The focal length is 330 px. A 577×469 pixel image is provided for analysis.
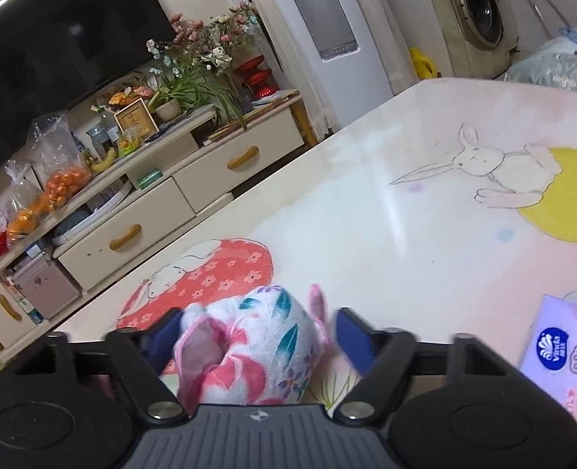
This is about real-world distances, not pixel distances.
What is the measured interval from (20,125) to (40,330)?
36.00 inches

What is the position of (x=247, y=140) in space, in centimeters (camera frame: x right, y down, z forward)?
(-15.1, -35.4, 119.9)

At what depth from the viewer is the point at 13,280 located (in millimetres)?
997

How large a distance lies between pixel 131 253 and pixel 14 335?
0.818 meters

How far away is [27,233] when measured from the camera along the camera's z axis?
39.88 inches

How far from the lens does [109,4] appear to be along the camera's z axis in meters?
0.942

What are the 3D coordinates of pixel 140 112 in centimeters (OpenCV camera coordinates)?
(-59.5, -50.9, 118.6)

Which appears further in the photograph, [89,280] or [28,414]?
[89,280]

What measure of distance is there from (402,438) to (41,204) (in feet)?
4.572

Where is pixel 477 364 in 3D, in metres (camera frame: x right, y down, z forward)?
(0.055, 0.036, 0.078)

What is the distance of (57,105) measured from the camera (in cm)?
101.8

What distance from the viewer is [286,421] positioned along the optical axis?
0.059 meters

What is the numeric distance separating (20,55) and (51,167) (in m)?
0.551

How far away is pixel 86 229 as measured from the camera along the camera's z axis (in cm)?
104.3

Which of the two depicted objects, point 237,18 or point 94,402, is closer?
point 94,402

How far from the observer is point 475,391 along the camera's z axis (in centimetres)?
6.1

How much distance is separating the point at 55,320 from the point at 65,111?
879 mm

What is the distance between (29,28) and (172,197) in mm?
1040

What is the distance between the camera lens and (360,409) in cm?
6.2

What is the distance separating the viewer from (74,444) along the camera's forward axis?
42 mm
